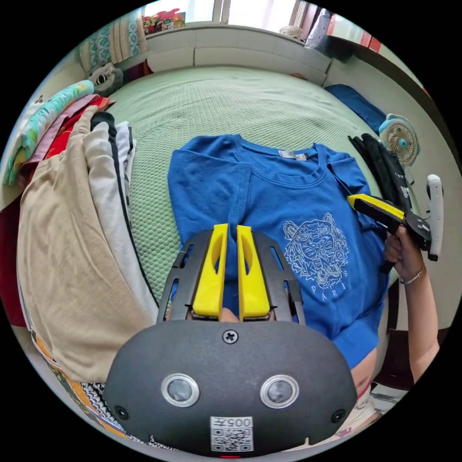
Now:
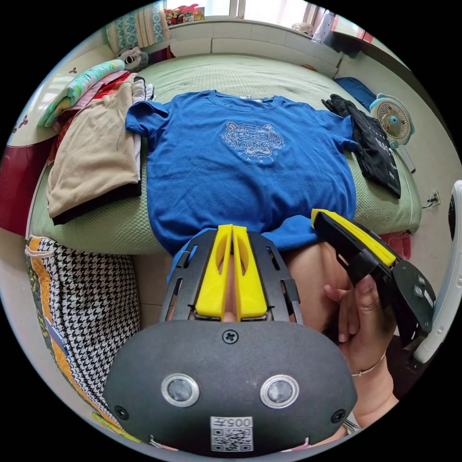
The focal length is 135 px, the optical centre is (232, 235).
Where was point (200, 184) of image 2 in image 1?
hidden
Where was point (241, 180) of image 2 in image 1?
[313, 324]
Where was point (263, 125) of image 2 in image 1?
[324, 218]
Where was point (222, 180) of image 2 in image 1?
hidden
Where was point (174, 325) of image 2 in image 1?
on the gripper
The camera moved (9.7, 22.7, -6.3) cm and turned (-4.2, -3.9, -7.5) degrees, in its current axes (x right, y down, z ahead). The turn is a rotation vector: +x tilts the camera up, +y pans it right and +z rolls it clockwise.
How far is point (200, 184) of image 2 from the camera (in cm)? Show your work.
Match in image 1: hidden, so can't triangulate
Depth ≈ 21.7 cm
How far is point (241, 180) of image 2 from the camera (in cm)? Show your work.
Match in image 1: (313, 324)
Lens distortion: too large to triangulate
Depth ≈ 21.7 cm
